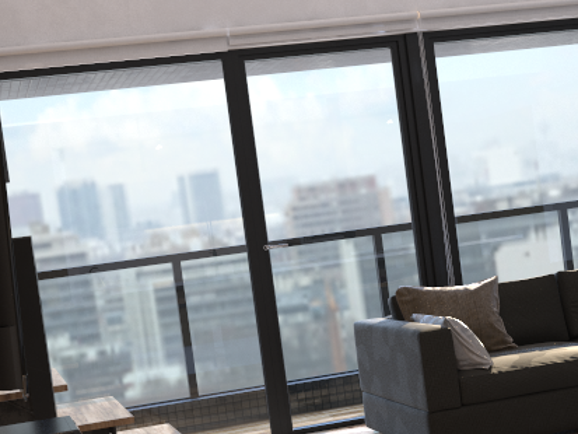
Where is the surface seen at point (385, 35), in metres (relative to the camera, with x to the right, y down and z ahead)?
(0.52, -0.97, 6.73)

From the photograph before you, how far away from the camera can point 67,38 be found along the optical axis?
6.27 metres

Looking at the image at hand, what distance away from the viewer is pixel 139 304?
637 centimetres

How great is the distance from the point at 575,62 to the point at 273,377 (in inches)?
97.2

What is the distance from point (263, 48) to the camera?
21.5ft

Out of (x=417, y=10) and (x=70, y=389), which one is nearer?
(x=70, y=389)

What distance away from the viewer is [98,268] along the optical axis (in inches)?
249

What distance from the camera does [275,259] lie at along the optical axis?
6574 mm

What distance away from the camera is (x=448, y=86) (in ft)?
22.5

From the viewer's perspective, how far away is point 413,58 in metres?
6.75

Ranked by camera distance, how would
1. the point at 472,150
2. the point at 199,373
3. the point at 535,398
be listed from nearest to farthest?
the point at 535,398 → the point at 199,373 → the point at 472,150

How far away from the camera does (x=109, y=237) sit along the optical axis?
6348mm

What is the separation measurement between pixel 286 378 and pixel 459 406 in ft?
4.48

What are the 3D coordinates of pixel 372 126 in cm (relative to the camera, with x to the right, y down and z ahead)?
(45, -48, 673)

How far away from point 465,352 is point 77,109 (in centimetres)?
233

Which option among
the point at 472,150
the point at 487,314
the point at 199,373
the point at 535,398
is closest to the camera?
the point at 535,398

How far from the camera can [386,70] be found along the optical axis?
6.77m

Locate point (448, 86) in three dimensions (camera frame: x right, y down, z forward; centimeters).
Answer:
(87, -71, 685)

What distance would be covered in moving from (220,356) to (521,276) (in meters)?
1.76

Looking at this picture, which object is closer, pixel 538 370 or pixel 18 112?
pixel 538 370

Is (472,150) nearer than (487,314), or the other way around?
(487,314)

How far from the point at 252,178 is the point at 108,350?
3.82ft

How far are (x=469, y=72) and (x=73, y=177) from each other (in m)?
2.24
